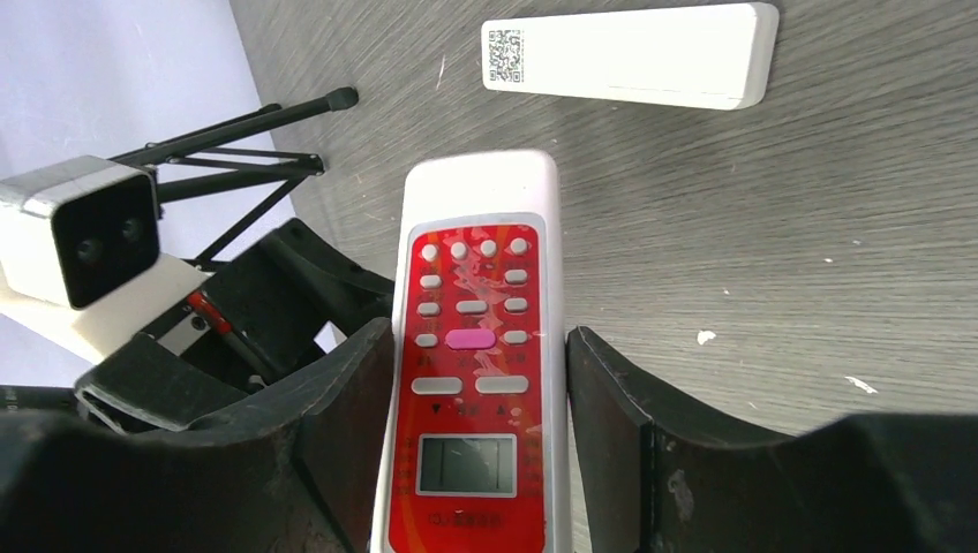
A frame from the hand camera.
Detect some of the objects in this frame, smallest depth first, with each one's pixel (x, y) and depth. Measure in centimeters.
white camera: [75, 232], 16.1 cm
white rectangular box: [719, 57], 17.7 cm
black tripod: [293, 168], 52.0 cm

